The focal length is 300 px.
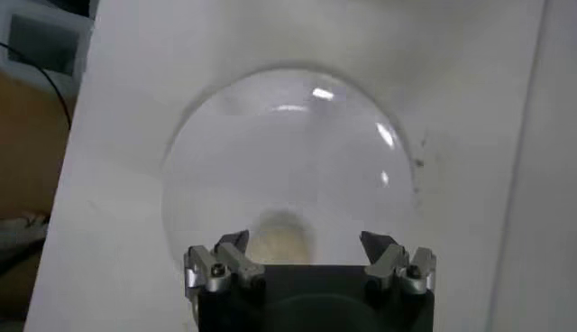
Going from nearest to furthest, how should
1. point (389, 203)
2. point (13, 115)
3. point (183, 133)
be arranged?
point (183, 133) → point (389, 203) → point (13, 115)

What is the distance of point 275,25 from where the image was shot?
1.261 feet

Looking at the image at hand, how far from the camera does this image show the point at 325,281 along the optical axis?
150mm

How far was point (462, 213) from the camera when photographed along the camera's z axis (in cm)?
42.2

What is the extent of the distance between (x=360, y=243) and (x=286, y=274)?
263 mm

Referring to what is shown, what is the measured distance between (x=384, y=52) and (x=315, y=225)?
252 mm

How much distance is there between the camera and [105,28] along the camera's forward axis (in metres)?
0.358

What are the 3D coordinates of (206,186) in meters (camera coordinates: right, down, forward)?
(-0.104, 0.023, 0.363)

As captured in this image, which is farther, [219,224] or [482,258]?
[482,258]

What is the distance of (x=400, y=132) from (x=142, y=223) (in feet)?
1.173

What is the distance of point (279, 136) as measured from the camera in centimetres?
38.0

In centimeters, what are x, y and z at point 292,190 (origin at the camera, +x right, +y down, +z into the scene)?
(0.1, 3.1, 38.5)

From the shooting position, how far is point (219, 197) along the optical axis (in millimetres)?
366

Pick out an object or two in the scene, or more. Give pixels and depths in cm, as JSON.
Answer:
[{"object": "bun", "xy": [279, 236], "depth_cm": 37.8}]

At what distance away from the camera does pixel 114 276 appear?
35.8cm

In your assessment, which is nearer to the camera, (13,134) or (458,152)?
(458,152)

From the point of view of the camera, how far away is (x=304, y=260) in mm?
380

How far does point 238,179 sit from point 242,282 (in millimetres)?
236
